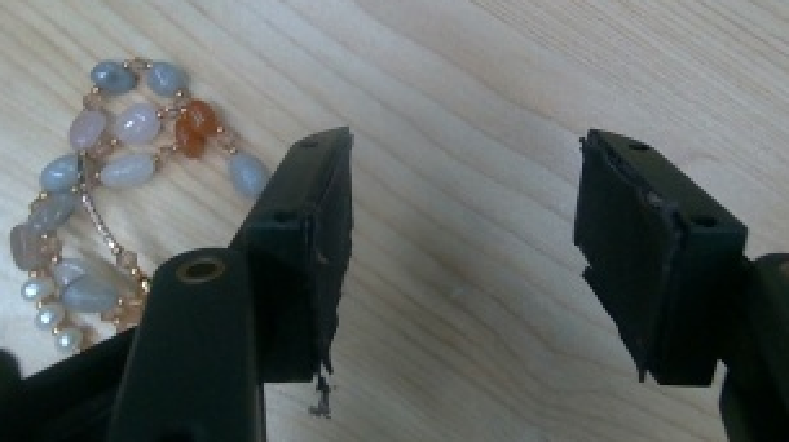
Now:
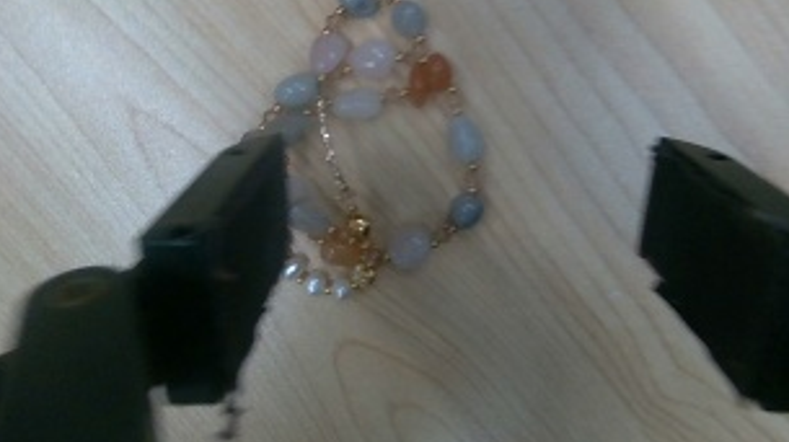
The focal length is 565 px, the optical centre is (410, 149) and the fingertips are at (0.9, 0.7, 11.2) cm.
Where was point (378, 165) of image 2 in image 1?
[166, 224]
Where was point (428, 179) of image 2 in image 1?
[225, 227]
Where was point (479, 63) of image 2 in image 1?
[251, 103]
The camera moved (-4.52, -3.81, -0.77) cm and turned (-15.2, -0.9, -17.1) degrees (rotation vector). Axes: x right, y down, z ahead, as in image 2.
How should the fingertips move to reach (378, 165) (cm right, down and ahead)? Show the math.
In image 1: (166, 224)
Lens distortion: small
With the camera's turn undone = (166, 224) rotated by (15.2, 0.9, 17.1) degrees = (183, 1)
Disparity in x = 183 - 378 = -195 px
Pixels from centre = 183 - 410 = -227 px
Depth = (focal length × move right - pixels from centre × move ahead) / disparity = (565 × (-4.52) - (-227) × (-0.77)) / (-195) = (-2553.8 - 174.79) / (-195) = -2728.59 / (-195) = 14.0 cm
Right of the camera = (x - centre x) × depth / focal length = (378 - 410) × 14.0 / 565 = -0.8 cm
Down from the camera = (y - centre y) × depth / focal length = (165 - 149) × 14.0 / 565 = 0.4 cm
Offset = (right, down, depth) - fingertips = (-0.8, 0.4, 14.0) - (0.9, 0.7, 11.2) = (-1.7, -0.3, 2.8) cm
If I closed now, would that point be between the fingertips? no
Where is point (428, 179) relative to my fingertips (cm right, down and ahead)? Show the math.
In image 1: (225, 227)
Lens distortion: small
With the camera's turn undone = (225, 227) rotated by (15.2, 0.9, 17.1) degrees = (240, 21)
Disparity in x = 240 - 428 = -188 px
Pixels from centre = 240 - 410 = -170 px
Depth = (focal length × move right - pixels from centre × move ahead) / disparity = (565 × (-4.52) - (-170) × (-0.77)) / (-188) = (-2553.8 - 130.9) / (-188) = -2684.7 / (-188) = 14.3 cm
Right of the camera = (x - centre x) × depth / focal length = (428 - 410) × 14.3 / 565 = 0.5 cm
Down from the camera = (y - centre y) × depth / focal length = (179 - 149) × 14.3 / 565 = 0.8 cm
Offset = (right, down, depth) - fingertips = (0.5, 0.8, 14.3) - (0.9, 0.7, 11.2) = (-0.4, 0.1, 3.1) cm
If I closed now, would that point be between the fingertips? no
